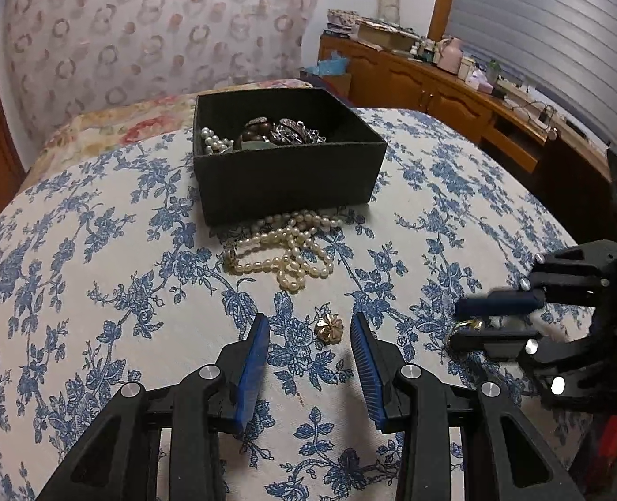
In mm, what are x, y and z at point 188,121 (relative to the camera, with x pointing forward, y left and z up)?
(883, 461, 493)

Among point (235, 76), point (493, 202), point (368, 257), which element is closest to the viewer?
point (368, 257)

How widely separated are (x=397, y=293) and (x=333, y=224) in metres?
0.065

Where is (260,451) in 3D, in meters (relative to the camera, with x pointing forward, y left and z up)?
(0.098, 0.022, -0.092)

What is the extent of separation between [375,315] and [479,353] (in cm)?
7.6

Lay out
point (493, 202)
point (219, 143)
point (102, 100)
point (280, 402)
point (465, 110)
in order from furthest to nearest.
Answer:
1. point (102, 100)
2. point (465, 110)
3. point (493, 202)
4. point (219, 143)
5. point (280, 402)

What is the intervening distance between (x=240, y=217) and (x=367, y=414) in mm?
146

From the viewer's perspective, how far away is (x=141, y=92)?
1399mm

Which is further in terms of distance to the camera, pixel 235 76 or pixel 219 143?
pixel 235 76

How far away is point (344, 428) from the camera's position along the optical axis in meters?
0.109

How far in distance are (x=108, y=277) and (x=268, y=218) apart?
0.120m

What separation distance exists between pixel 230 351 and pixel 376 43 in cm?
193.6

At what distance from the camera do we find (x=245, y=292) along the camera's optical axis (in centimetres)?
15.2

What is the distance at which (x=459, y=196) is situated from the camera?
0.815 ft

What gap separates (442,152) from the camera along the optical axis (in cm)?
31.5

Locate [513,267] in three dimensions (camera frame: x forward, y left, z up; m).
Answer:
(0.193, -0.183, -0.015)

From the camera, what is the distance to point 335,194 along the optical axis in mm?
197

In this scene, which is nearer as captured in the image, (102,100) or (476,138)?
(476,138)

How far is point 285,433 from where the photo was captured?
0.105 m

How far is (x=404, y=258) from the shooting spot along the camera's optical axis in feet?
0.601

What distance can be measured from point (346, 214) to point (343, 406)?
138 millimetres

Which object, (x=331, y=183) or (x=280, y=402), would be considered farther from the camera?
(x=331, y=183)

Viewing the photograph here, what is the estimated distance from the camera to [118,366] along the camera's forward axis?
0.361ft
